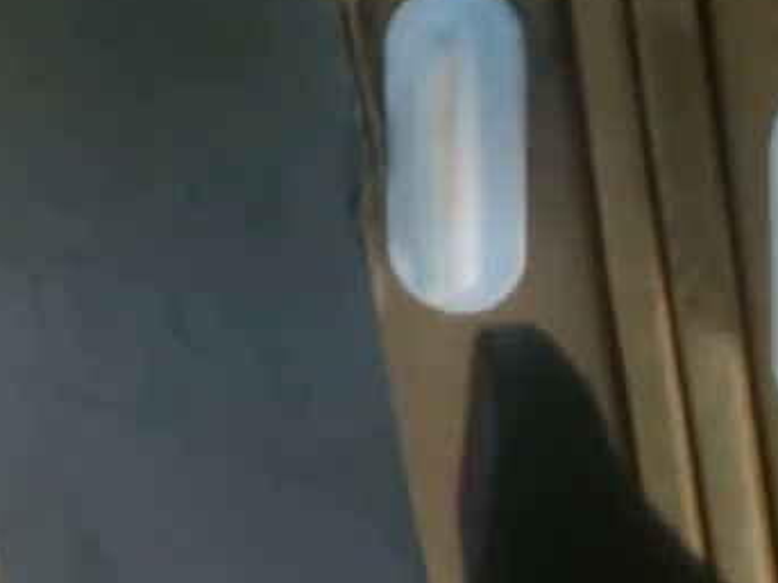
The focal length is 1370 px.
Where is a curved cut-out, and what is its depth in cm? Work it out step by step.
Position in the image: (452, 39)
Endpoints: (389, 147), (525, 147)
Span in the image = 525 - 389 = 136 px
Physical span ≈ 1.5 cm
Distance = focal length * physical span / span in the image = 1370 * 1.5 / 136 = 15.1 cm
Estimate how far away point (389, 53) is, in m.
0.155
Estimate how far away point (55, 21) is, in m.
0.179
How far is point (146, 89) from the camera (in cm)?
17.6
